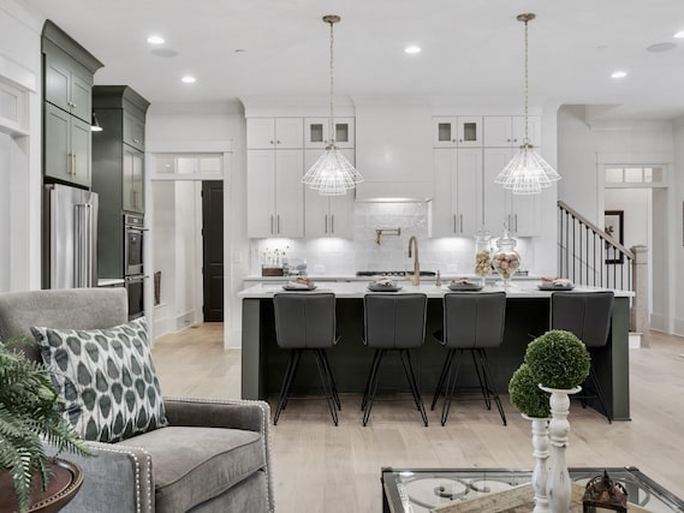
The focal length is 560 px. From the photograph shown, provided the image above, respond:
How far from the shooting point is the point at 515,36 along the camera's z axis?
4.71 m

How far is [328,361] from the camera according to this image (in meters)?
4.31

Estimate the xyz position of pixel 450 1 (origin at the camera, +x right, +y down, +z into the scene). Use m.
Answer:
(0.79, -1.85, 4.06)

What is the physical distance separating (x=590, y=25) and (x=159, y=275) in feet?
20.7

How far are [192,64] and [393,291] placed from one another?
10.3ft

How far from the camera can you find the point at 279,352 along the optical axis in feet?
14.1

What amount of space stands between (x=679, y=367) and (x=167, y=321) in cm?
649

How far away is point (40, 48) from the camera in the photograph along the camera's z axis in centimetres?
440

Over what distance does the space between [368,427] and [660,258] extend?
20.6ft

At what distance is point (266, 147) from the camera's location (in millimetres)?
6607

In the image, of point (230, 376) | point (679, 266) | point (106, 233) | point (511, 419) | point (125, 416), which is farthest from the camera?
point (679, 266)

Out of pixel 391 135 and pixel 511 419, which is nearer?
pixel 511 419

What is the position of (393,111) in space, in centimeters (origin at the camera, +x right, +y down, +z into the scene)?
(60, -169, 652)

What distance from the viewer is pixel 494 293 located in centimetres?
376

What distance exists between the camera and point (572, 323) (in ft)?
12.4

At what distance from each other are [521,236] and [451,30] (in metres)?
2.93

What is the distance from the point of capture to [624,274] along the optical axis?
760 centimetres

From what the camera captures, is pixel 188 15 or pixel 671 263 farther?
pixel 671 263

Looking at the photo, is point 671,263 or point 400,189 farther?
point 671,263

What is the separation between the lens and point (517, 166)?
15.2ft

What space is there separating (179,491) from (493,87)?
18.6 ft

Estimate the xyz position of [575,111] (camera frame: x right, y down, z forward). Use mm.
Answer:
(3169, -1976, 7588)

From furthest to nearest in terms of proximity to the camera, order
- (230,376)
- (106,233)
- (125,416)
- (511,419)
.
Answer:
(106,233) → (230,376) → (511,419) → (125,416)
